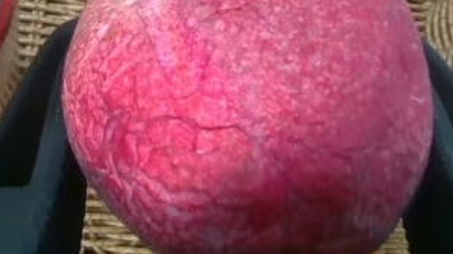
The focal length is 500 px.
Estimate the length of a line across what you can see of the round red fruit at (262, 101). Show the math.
Real span ≈ 6.2 cm
Edge pixels: (92, 187), (416, 25)
Span in the image = √((416 - 92)² + (187 - 25)²) = 362 px
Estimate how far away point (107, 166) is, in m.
0.08
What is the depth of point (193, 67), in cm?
7.5
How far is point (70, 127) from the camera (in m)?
0.09
